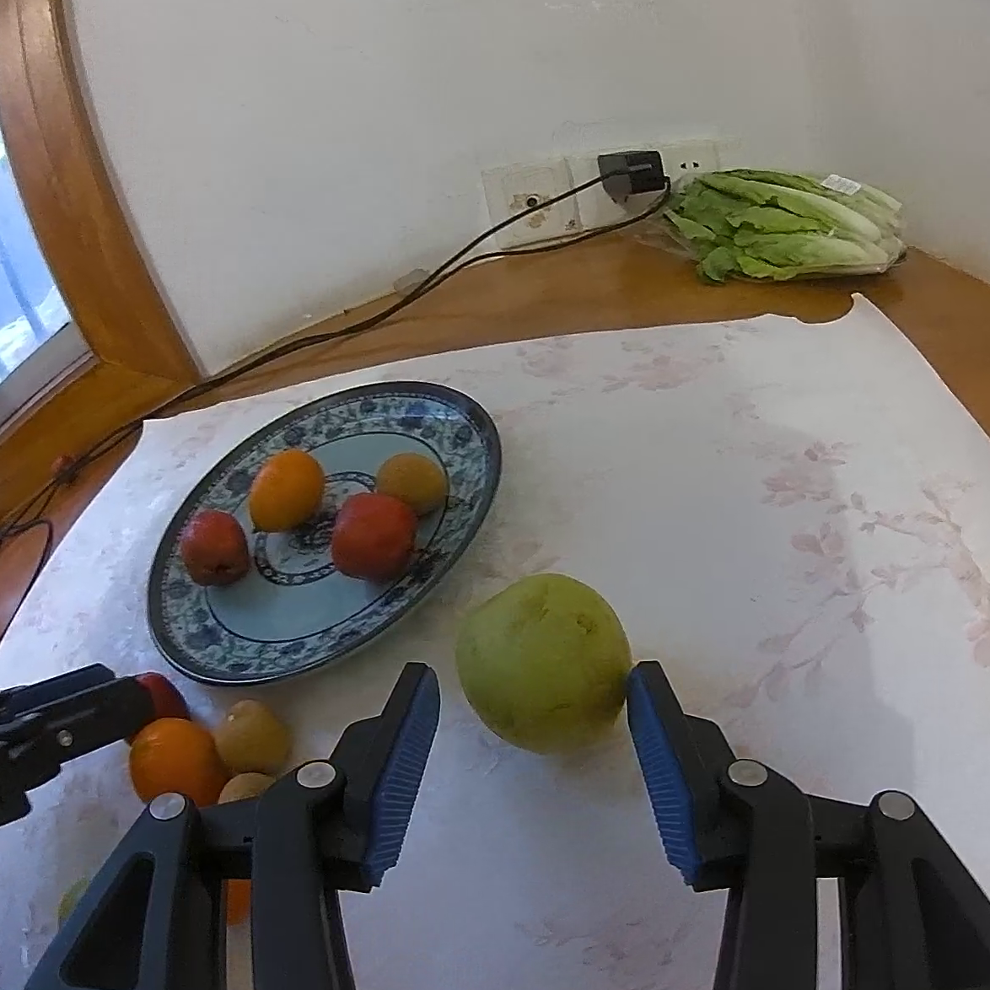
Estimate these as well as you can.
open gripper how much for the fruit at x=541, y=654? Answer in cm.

I'd say 3.7 cm.

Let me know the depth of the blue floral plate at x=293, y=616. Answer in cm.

It's about 18.3 cm away.

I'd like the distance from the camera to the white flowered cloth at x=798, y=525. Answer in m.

0.168 m or so.

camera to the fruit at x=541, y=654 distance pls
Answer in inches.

Roughly 4.0 in.

